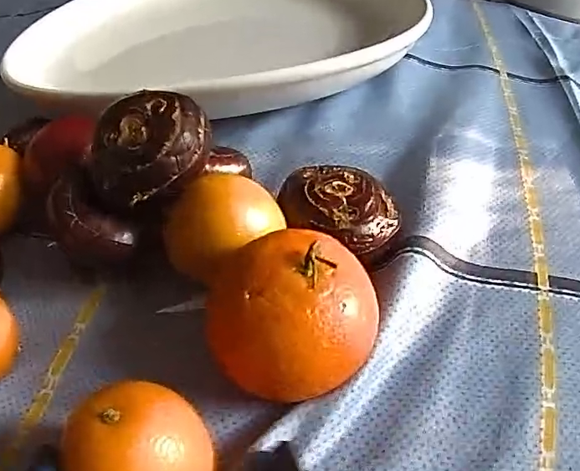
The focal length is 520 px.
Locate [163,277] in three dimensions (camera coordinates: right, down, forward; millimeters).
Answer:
(-44, 14, 175)

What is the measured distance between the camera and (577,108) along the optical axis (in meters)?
0.25

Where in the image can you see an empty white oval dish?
(380,40)

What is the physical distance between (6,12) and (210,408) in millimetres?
571

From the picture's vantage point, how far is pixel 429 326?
152mm

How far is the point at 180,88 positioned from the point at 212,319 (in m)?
0.11

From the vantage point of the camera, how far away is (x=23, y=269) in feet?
0.60

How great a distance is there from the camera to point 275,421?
0.431 feet

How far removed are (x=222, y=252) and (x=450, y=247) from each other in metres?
0.08

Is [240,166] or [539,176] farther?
[539,176]

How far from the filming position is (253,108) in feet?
0.72

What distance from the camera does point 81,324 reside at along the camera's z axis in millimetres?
161

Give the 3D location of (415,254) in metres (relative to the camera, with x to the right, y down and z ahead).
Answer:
(0.042, 0.005, 0.168)

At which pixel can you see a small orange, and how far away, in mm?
[136, 458], 94 mm

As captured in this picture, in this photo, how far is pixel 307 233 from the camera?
0.13 meters

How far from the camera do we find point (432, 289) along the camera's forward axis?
161 mm

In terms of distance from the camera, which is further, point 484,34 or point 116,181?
point 484,34

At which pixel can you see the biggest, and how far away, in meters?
[290,314], 0.119 meters

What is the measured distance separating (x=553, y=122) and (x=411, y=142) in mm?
89

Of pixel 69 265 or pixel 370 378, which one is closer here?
pixel 370 378
